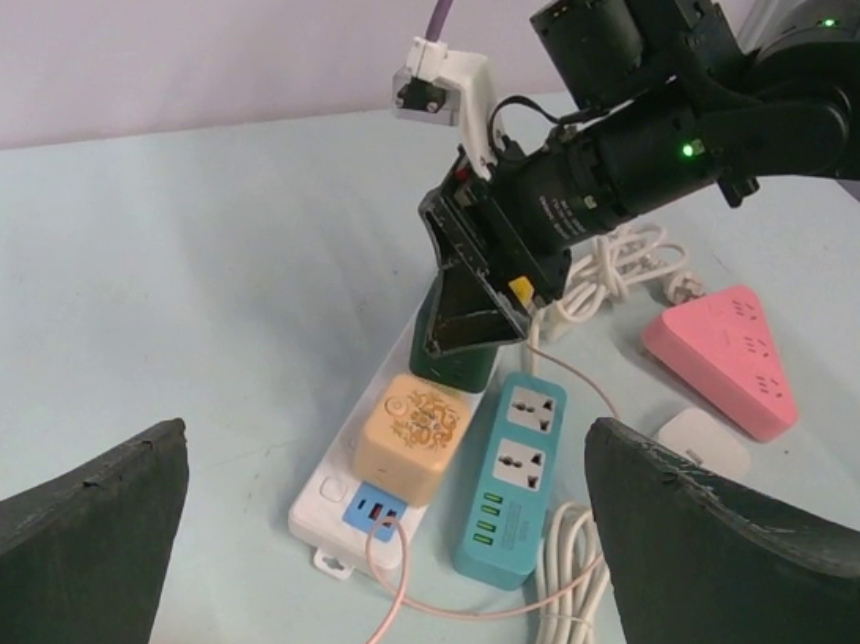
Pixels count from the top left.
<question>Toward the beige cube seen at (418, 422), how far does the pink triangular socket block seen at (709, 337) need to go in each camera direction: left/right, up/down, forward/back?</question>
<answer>left: 0.246 m, down: 0.056 m and back: 0.141 m</answer>
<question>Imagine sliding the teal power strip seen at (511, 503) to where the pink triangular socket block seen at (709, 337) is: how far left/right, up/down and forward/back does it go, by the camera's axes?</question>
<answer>right: 0.182 m, up: 0.114 m and forward: 0.101 m</answer>
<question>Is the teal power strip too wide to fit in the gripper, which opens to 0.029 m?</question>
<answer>yes</answer>
